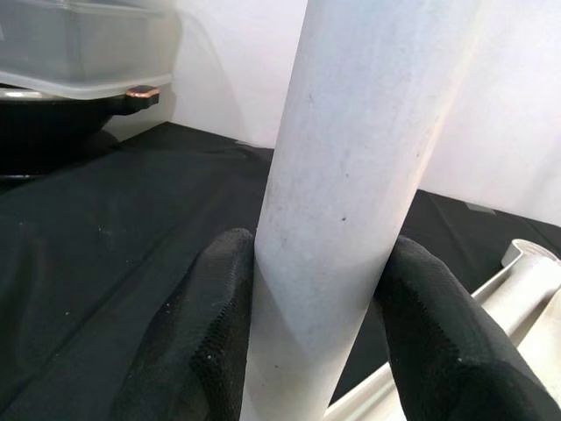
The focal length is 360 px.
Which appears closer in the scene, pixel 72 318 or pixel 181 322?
pixel 181 322

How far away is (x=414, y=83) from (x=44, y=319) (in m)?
0.255

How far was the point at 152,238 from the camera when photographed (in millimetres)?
331

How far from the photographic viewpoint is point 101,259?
28.7 cm

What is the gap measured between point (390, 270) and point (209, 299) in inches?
1.60

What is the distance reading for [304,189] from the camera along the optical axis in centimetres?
7.2

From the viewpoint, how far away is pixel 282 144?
0.074m

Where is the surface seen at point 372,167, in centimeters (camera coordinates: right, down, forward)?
(1.8, -0.8, 6.8)

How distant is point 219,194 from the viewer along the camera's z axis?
1.447 ft

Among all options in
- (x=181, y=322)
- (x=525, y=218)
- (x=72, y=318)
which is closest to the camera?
(x=181, y=322)

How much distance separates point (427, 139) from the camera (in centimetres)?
6.8

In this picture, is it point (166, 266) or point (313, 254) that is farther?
point (166, 266)

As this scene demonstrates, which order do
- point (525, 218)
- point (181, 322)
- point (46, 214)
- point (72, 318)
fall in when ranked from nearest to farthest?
point (181, 322) → point (72, 318) → point (46, 214) → point (525, 218)

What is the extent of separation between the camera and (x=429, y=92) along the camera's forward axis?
6.4 centimetres

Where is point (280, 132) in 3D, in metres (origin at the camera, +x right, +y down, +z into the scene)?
(0.000, -0.016, 0.074)

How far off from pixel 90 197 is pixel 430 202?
0.463 meters

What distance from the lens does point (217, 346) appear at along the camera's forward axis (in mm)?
60

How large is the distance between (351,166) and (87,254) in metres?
0.282

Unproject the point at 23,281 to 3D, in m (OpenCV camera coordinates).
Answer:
(-0.179, 0.052, 0.248)

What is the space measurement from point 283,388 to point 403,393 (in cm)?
3.4

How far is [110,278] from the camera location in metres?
0.271

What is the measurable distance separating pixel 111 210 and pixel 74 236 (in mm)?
56

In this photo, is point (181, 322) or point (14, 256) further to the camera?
point (14, 256)
